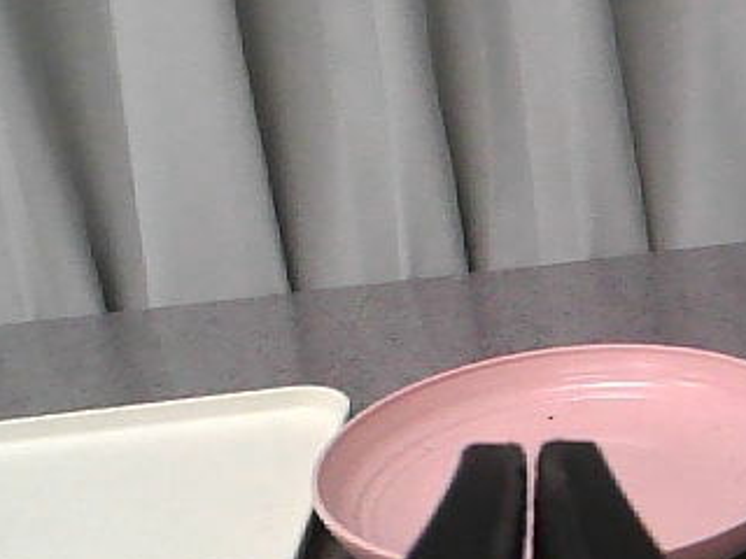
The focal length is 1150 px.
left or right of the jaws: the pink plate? The lateral correction needed for the pink plate is to the right.
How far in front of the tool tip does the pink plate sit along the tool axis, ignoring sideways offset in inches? In the gripper's forward direction, the gap from the tips to the pink plate measures 12.7 inches.
